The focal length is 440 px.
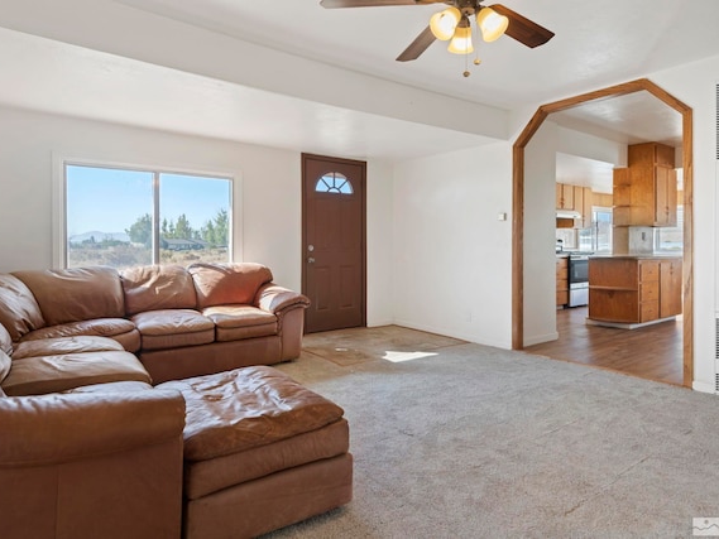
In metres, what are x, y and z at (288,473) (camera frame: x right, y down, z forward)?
(-0.27, 0.77, 1.68)

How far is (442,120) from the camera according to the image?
4.17 metres

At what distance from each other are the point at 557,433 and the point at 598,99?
3.01 metres

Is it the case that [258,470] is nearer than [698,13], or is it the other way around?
[258,470]

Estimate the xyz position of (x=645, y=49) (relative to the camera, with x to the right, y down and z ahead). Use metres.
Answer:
(2.02, -1.56, 3.12)

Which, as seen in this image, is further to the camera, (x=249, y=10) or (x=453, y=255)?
(x=453, y=255)

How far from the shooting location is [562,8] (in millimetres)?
2580

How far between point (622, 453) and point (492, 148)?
3.40m

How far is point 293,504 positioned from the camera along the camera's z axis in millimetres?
1692

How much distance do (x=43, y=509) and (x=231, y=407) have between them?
69 cm

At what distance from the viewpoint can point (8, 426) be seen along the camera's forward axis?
122 centimetres

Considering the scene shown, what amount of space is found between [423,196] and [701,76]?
3029 mm

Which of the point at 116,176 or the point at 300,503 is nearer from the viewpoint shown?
the point at 300,503

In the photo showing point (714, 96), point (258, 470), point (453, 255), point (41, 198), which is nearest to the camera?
point (258, 470)

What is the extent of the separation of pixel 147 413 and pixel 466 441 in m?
1.73

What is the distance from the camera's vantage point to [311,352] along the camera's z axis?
4550 millimetres

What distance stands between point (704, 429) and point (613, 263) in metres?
3.84

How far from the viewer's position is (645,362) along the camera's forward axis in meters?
4.09

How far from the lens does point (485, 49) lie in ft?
10.3

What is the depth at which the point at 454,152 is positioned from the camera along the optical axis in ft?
17.2

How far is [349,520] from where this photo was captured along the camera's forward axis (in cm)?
176

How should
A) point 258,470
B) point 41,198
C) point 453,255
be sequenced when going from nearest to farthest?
point 258,470, point 41,198, point 453,255

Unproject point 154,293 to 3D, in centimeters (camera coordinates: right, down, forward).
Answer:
(-186, 22, 407)
